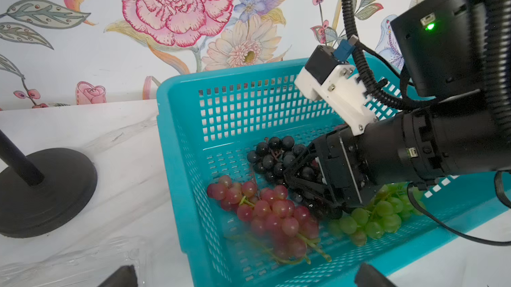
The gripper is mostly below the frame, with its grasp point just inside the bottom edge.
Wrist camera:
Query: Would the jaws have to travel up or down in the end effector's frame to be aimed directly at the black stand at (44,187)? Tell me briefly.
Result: Shift down.
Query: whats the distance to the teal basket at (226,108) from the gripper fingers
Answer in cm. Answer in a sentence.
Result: From the end effector fingertips to the teal basket it is 24.1 centimetres.
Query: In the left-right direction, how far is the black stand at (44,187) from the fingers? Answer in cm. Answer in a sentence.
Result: The off-center distance of the black stand at (44,187) from the gripper centerline is 23.7 centimetres left.
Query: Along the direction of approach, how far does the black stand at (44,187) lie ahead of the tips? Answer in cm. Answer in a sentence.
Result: The forward offset of the black stand at (44,187) from the gripper's fingertips along the gripper's pointing direction is 15.6 centimetres.
